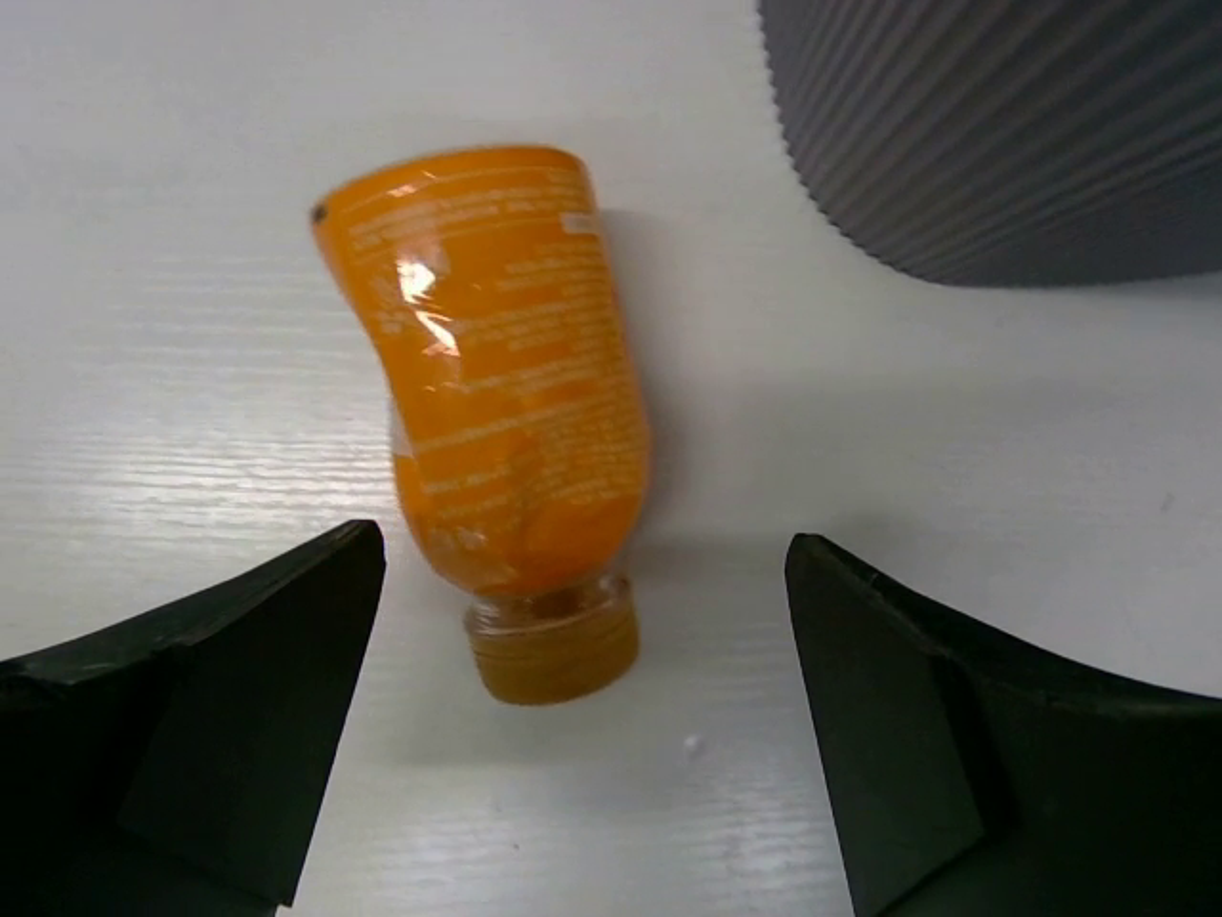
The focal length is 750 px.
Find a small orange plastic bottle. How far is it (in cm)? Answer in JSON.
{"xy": [506, 383], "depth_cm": 14.3}
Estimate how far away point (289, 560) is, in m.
0.122
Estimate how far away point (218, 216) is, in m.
0.196
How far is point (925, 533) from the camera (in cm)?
20.9
